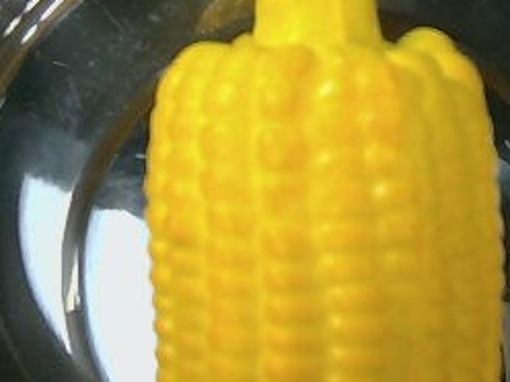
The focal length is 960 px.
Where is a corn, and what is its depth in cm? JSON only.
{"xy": [321, 181], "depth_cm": 13.3}
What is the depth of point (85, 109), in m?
0.235
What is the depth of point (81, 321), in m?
0.247
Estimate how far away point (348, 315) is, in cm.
13.3
